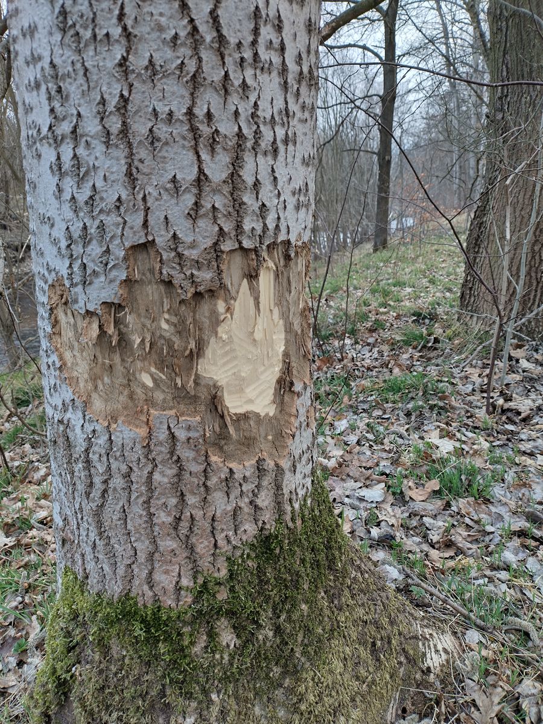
Does the thin twig at x=447, y=601 have a width larger than 30 millimeters? Yes or no? No.
